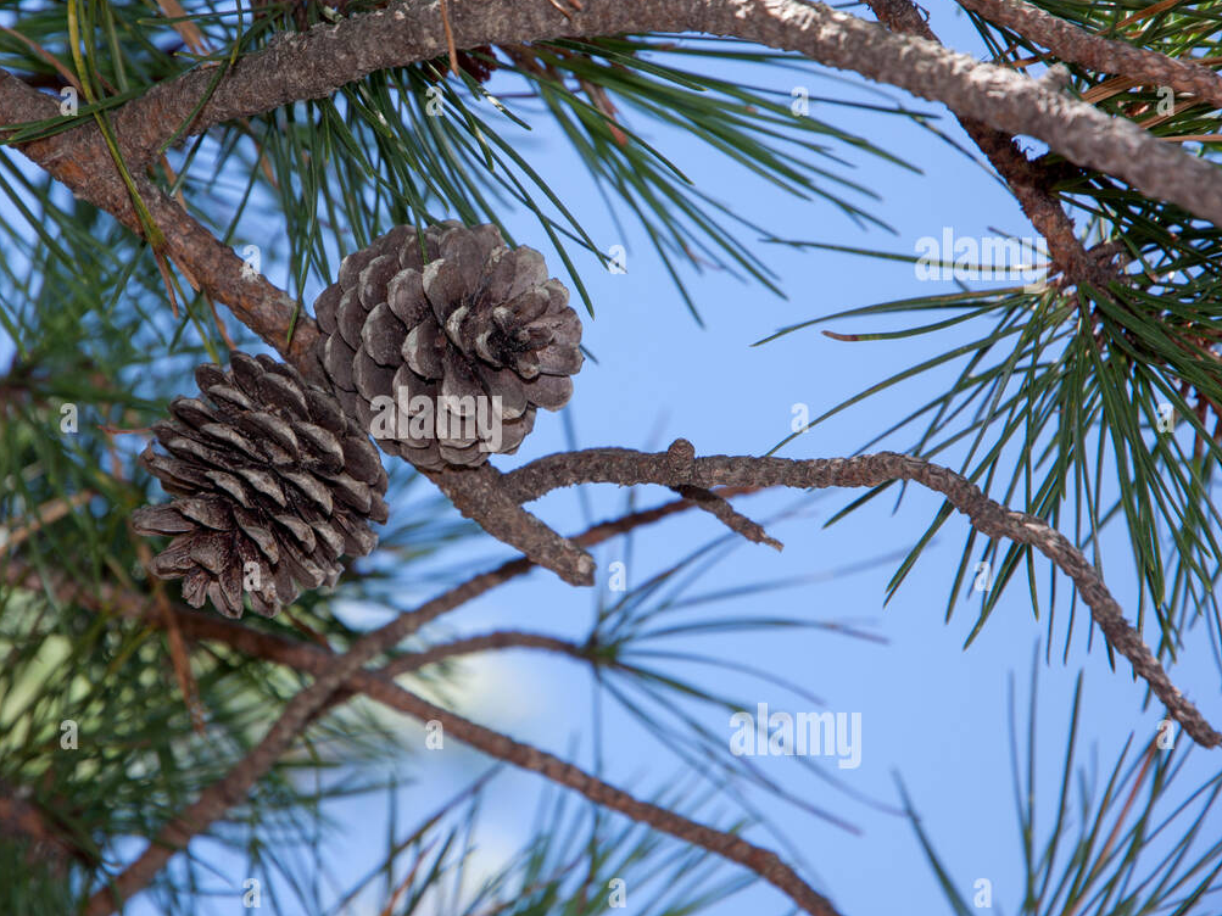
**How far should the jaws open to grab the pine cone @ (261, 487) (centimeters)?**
5.5 cm

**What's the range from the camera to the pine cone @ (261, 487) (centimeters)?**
34.5 cm

